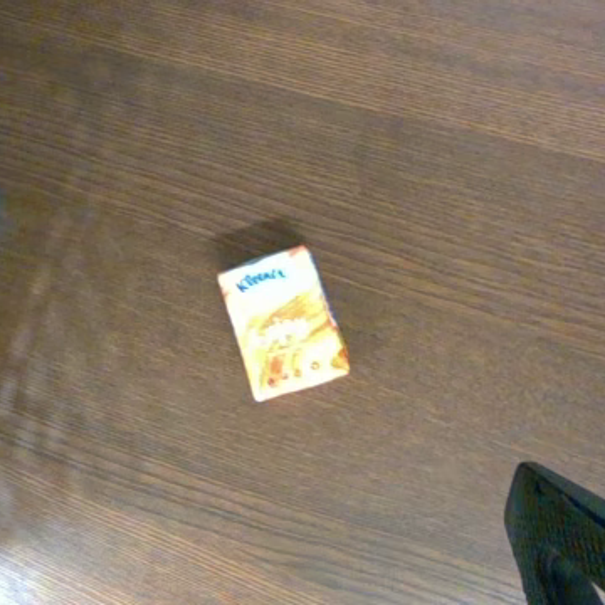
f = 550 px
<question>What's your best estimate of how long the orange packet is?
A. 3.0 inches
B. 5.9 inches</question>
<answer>A</answer>
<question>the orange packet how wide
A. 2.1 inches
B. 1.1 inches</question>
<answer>A</answer>
